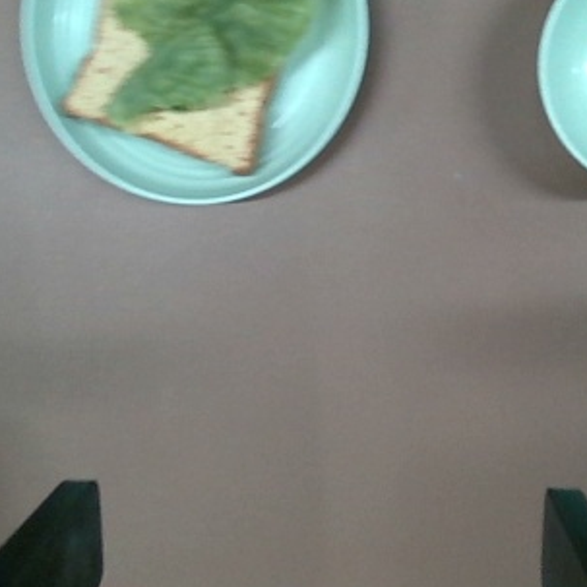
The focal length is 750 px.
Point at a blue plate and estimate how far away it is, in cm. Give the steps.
Position in the image: (314, 95)
Opposite edges: (23, 40), (366, 12)
Size in pixels = sqrt((366 - 23)^2 + (40 - 12)^2) = 344 px
Real size: about 20.1 cm
Distance from the camera = focal length * real size / size in pixels = 750 * 20.1 / 344 = 43.8 cm
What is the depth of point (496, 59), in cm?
44.3
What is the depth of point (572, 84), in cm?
42.3
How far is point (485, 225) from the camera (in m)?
0.453
